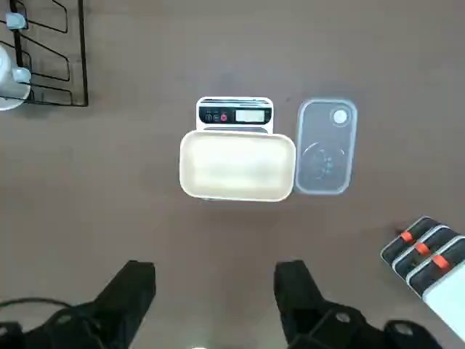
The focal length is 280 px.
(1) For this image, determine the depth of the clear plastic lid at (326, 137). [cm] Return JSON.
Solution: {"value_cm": 55.9}
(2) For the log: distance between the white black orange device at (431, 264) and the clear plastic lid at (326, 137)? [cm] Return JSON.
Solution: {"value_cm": 29.5}
